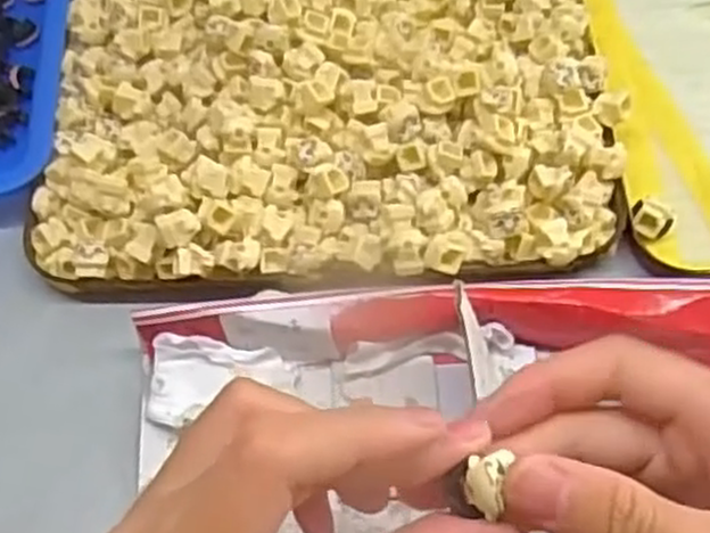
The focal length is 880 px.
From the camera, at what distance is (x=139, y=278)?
1.124ft

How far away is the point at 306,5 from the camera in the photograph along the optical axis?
14.98 inches

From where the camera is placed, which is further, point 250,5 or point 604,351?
point 250,5

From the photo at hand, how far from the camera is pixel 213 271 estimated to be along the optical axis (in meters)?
0.335

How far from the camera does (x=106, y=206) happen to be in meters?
0.342

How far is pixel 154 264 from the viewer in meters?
0.341

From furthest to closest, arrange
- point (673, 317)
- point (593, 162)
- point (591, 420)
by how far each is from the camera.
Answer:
point (593, 162)
point (673, 317)
point (591, 420)

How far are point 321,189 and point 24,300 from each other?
0.416 ft

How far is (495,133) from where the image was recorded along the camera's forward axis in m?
0.342

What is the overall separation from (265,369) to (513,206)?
0.366ft

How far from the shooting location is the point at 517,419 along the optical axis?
0.756 ft

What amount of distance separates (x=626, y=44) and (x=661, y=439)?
0.765 ft

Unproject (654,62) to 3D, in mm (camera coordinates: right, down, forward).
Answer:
(135, -92, 402)

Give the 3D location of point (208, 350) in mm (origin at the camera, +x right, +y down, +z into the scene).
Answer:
(-54, 31, 322)

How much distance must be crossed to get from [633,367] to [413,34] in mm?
218

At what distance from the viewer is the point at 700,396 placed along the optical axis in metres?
0.222

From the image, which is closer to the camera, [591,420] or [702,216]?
[591,420]

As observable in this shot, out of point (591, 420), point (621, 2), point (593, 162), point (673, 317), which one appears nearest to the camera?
point (591, 420)

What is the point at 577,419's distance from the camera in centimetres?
23.6

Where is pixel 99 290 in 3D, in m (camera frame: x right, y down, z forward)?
(-0.101, 0.010, 0.346)

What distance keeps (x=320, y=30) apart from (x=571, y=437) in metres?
0.212

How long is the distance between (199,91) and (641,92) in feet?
0.637

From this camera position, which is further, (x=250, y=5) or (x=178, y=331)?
(x=250, y=5)
